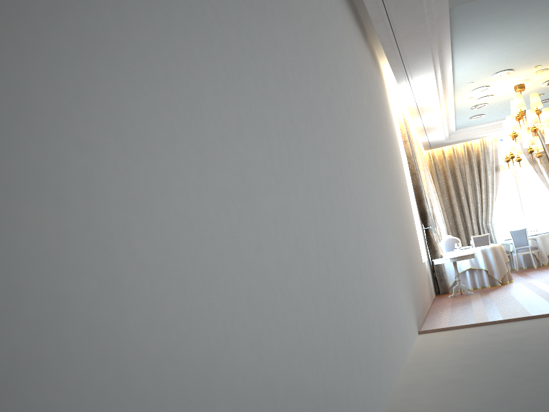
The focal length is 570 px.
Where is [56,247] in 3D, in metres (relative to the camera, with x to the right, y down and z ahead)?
(-0.43, 0.08, 1.12)

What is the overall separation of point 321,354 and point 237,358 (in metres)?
1.03

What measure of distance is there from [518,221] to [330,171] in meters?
22.0

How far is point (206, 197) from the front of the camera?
6.07ft

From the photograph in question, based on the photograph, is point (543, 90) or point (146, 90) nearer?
point (146, 90)

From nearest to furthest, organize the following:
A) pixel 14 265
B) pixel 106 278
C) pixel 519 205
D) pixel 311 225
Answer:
pixel 14 265 < pixel 106 278 < pixel 311 225 < pixel 519 205

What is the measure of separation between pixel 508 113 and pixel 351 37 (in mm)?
10822

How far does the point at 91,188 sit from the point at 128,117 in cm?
29

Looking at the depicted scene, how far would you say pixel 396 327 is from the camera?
5.44 meters

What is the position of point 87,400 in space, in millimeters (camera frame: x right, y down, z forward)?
(-364, 378, 1120)

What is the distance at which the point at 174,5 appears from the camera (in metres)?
1.92

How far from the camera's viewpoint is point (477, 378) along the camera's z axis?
14.5 feet

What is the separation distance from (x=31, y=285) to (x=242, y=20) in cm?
190

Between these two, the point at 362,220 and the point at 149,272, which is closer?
the point at 149,272

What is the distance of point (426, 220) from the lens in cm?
1241

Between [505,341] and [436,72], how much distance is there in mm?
6023

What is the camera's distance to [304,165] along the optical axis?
3227 mm

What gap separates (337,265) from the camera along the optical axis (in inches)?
138

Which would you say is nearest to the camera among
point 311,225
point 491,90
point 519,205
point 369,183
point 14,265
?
point 14,265

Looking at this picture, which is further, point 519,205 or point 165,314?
point 519,205

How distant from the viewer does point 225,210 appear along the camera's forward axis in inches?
78.0

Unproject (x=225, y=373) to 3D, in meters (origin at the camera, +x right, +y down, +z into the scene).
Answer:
(-0.15, 0.50, 1.73)

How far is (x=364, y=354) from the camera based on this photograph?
147 inches
